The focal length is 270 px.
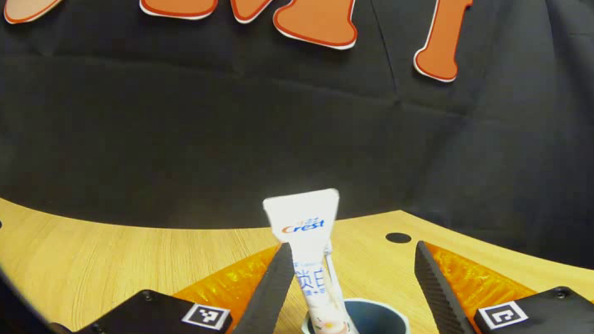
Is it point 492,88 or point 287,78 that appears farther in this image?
point 492,88

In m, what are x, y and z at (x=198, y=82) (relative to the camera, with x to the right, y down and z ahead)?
(-0.157, -0.139, 0.374)

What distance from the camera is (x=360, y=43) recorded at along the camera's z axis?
43.4cm

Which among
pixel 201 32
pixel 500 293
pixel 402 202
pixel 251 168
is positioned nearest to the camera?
pixel 500 293

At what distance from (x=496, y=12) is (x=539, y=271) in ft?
2.688

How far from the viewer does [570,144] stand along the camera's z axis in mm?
430

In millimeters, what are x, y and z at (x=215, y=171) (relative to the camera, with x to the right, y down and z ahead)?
(-144, 12, 456)

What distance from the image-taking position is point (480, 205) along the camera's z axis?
0.594m

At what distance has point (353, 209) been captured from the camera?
2.034ft

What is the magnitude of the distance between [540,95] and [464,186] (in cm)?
36.9

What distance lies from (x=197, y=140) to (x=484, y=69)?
2.490ft

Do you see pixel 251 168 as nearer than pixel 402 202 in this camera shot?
Yes

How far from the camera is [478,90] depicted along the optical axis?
1.944 ft

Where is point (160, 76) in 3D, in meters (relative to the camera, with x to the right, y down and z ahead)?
(-0.213, -0.142, 0.346)

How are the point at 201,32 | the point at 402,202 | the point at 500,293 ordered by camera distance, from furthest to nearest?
the point at 402,202
the point at 201,32
the point at 500,293

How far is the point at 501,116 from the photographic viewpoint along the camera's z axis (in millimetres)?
543

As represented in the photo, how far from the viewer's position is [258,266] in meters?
0.127

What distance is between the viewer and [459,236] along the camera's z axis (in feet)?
1.718

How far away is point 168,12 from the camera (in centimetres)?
29.5

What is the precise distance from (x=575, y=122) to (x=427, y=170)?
0.463m

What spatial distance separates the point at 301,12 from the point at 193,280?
1.663ft

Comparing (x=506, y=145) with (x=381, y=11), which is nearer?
(x=381, y=11)

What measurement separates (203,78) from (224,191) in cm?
22.8
